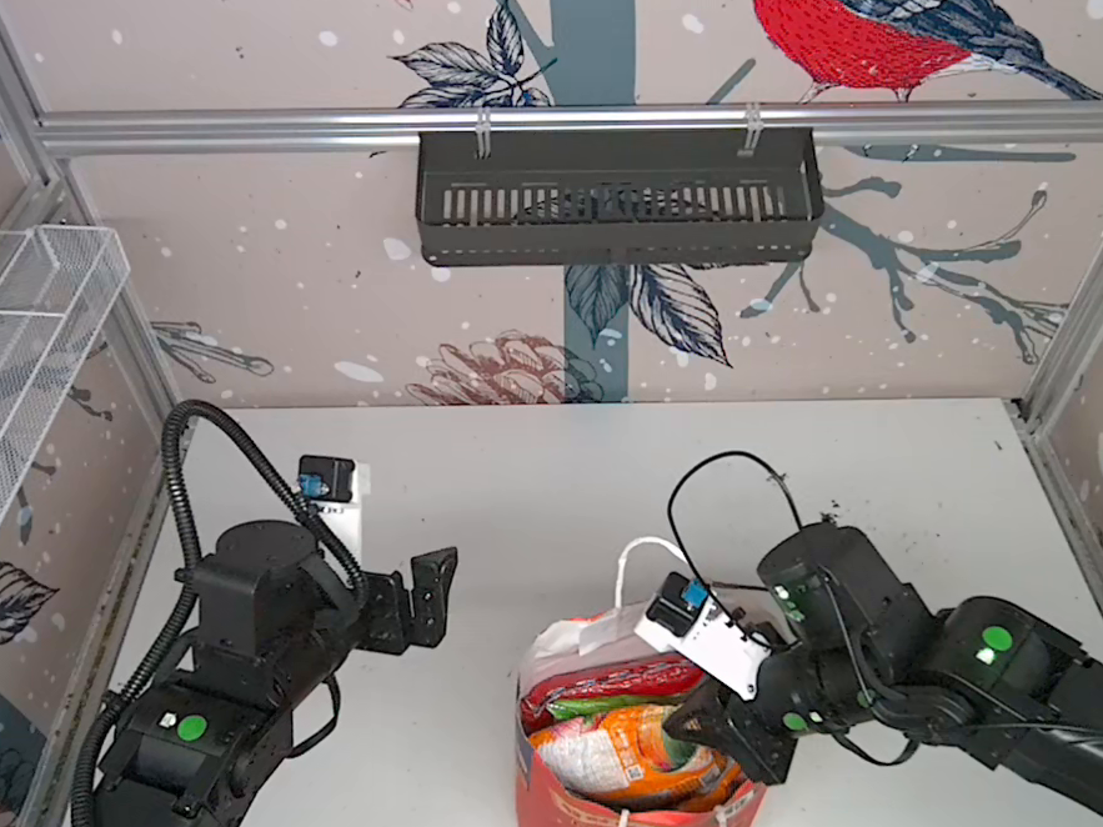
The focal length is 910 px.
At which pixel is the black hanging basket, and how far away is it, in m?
(580, 199), 1.077 m
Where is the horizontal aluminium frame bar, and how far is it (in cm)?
(628, 143), 93.2 cm
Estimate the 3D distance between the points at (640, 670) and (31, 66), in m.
0.84
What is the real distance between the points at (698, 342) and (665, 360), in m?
0.05
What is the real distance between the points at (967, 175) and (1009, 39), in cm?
15.4
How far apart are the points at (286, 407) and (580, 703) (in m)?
0.70
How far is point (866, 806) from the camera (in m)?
0.89
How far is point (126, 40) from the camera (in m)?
0.90
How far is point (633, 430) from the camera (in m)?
1.22
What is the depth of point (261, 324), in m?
1.18
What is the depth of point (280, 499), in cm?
60.8
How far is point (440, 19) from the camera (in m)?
0.89
